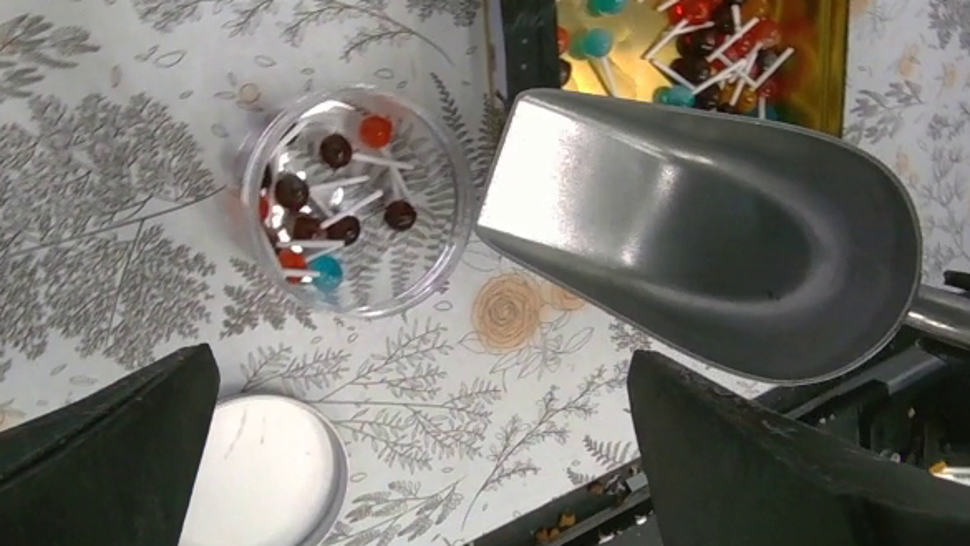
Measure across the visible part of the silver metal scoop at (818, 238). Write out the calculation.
True span ~ 7.8 cm
Opposite edges: (771, 380), (849, 147)
Span in the image = sqrt((849 - 771)**2 + (380 - 147)**2) = 246 px
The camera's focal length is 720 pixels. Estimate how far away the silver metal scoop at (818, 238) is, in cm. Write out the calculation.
Distance from the camera = focal length * true span / span in the image = 720 * 7.8 / 246 = 22.8 cm
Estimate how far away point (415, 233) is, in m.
0.327
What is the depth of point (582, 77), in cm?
34.6
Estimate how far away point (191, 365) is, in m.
0.136
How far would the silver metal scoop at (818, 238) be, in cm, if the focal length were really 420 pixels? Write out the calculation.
Distance from the camera = focal length * true span / span in the image = 420 * 7.8 / 246 = 13.3 cm
